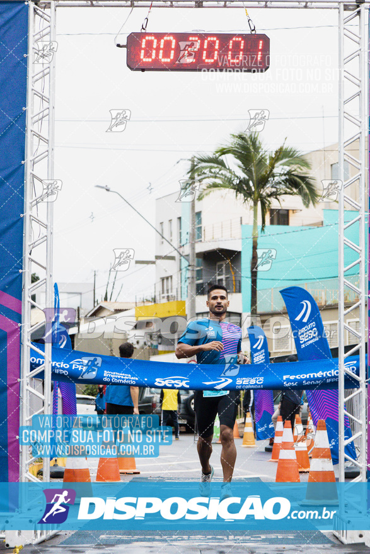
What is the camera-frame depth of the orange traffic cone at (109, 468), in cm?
777.0
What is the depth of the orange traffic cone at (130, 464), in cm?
914.1
